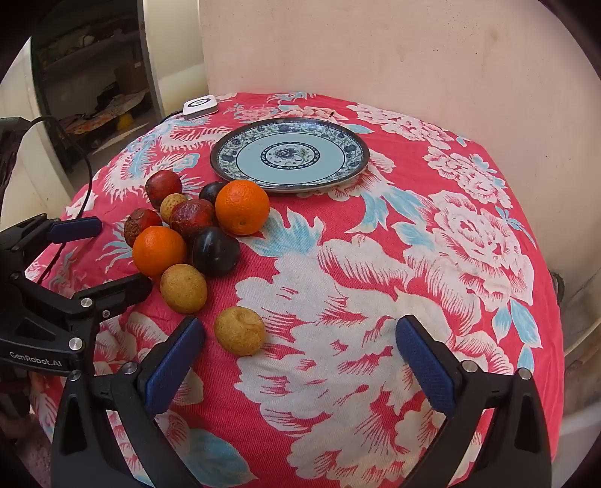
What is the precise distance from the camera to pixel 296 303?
0.121 m

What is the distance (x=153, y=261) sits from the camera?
108 mm

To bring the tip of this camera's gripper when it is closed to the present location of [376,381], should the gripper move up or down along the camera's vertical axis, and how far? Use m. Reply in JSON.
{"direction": "down", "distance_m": 0.026}

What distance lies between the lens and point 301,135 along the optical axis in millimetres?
234

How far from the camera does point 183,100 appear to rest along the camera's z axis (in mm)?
1142

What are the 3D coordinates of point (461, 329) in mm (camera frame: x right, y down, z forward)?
(95, 45, 108)

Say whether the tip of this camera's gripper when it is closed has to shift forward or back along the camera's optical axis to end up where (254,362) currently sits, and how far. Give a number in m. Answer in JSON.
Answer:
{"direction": "back", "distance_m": 0.028}

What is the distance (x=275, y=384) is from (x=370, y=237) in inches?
4.22

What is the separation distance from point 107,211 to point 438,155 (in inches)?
15.04

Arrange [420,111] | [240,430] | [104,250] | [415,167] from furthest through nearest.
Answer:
[420,111] → [415,167] → [104,250] → [240,430]

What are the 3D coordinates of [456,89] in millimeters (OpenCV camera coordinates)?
(255, -267, 242)

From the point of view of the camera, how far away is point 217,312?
0.387 ft

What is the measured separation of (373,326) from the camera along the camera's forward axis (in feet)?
0.370

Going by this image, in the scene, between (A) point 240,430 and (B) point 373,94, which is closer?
(A) point 240,430

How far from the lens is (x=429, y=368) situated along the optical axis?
7.1 cm

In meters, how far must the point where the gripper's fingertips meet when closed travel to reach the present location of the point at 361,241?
0.060

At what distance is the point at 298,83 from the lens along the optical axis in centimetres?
33.1

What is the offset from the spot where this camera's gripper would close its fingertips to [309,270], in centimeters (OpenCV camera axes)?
(0.4, -2.6, 0.4)

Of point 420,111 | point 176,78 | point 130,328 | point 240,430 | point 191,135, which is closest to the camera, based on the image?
point 240,430

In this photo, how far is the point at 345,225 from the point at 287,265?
51mm

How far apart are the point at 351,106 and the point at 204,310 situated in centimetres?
36.1

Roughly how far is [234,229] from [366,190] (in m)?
0.111

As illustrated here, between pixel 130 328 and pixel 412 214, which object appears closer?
pixel 130 328

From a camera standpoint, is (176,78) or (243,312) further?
(176,78)

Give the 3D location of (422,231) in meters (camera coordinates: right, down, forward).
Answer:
(0.089, -0.015, 0.153)

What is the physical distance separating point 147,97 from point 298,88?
2.980 m

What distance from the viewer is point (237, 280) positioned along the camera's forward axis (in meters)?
0.129
